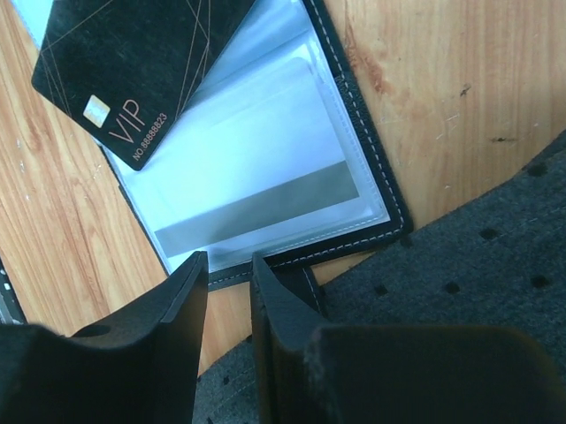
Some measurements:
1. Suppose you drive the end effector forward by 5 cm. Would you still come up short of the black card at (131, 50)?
no
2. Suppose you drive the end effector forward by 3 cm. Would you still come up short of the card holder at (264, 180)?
no
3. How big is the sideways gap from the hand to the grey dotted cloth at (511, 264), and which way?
8.6 cm right
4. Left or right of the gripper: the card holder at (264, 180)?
right
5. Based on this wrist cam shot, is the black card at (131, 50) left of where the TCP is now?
yes
